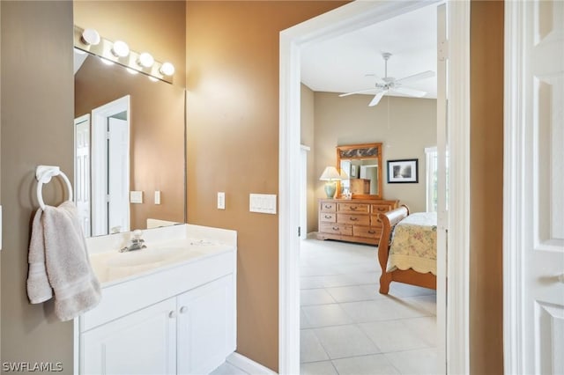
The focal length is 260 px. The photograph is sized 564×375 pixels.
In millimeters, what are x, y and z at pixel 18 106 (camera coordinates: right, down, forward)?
(-874, -271, 860)

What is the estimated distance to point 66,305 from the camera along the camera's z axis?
87cm

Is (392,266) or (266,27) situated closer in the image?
(266,27)

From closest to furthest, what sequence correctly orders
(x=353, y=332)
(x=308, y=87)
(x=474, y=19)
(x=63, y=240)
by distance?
(x=63, y=240) < (x=474, y=19) < (x=353, y=332) < (x=308, y=87)

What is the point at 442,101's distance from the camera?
45.7 inches

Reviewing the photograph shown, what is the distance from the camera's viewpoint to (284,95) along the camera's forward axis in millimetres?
1529

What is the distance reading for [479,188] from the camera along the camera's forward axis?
1038mm

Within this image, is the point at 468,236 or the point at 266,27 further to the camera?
the point at 266,27

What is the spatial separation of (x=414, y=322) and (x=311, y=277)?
1.40 meters

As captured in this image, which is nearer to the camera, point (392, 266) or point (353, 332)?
point (353, 332)

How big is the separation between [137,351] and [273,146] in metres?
1.27

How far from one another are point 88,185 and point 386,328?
2503mm

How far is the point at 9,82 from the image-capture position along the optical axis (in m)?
0.85

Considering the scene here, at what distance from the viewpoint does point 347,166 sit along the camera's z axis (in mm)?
5863

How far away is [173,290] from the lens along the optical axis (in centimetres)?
137

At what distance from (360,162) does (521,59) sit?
15.9 feet

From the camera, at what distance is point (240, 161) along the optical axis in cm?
174

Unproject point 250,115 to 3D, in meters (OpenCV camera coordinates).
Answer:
(-0.20, -0.47, 1.69)

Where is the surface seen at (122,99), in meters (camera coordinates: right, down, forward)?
(-1.07, -0.59, 1.74)

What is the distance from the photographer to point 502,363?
999mm

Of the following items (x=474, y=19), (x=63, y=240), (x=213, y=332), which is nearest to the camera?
(x=63, y=240)

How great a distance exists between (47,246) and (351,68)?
4496 millimetres

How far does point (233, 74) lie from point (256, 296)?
149cm
